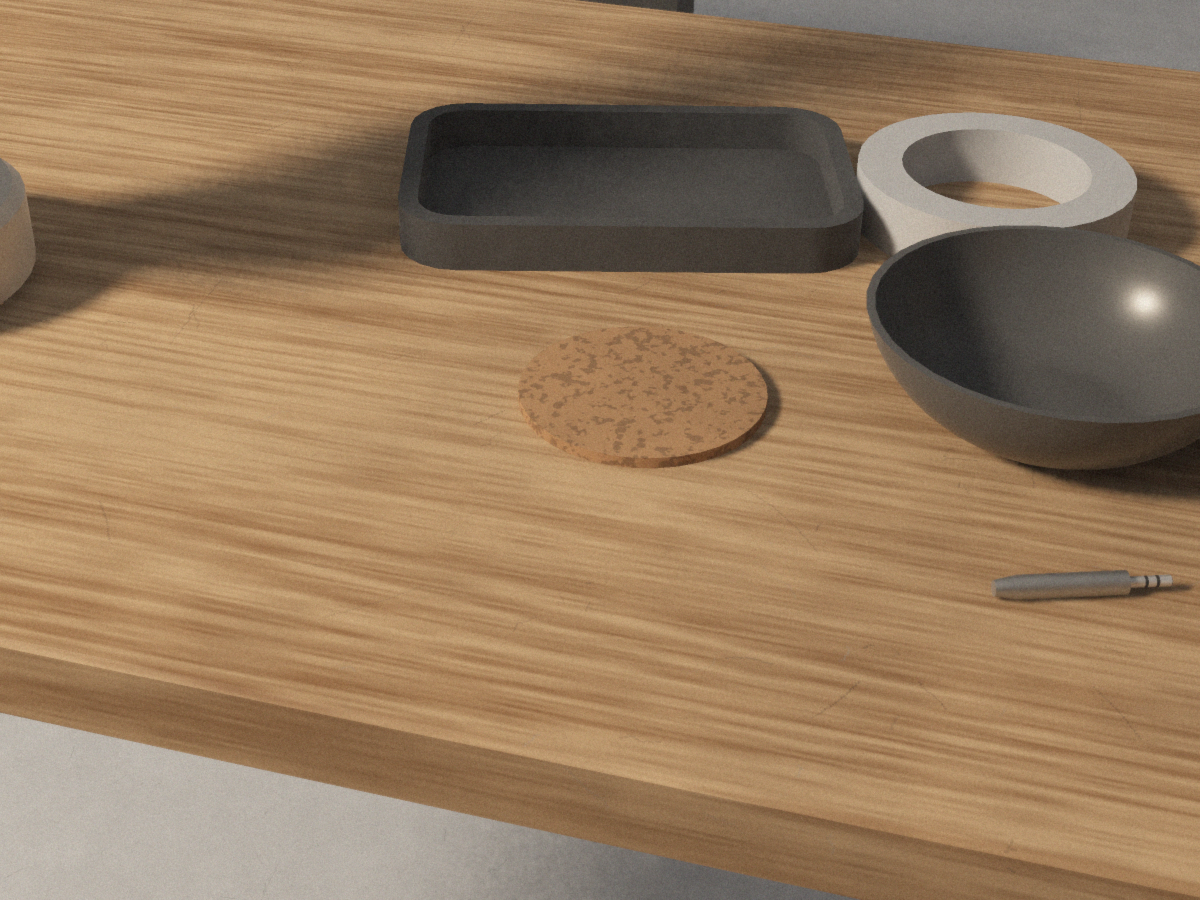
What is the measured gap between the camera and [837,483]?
1.899ft

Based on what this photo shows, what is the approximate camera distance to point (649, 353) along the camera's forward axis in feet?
2.090

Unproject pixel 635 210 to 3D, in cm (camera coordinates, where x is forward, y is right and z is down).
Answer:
(73.4, 1.5, -9.8)

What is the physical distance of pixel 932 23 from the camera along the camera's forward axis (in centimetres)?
318.5

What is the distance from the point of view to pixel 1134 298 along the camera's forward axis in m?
0.636

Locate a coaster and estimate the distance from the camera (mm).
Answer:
[642, 397], 612 mm

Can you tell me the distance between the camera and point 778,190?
0.752m

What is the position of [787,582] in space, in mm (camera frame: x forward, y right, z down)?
(535, 56, 40)

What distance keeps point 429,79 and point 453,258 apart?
19.3 cm

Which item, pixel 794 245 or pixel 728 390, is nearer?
pixel 728 390

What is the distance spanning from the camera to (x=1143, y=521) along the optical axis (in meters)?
0.564

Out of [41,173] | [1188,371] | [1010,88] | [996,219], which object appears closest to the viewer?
[1188,371]

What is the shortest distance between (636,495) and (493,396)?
0.075 metres

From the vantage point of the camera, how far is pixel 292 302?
67.1 cm

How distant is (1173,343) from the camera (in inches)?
24.53

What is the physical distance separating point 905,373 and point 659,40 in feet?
1.261

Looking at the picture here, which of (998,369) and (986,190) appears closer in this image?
(998,369)

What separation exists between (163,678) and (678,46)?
0.505 meters
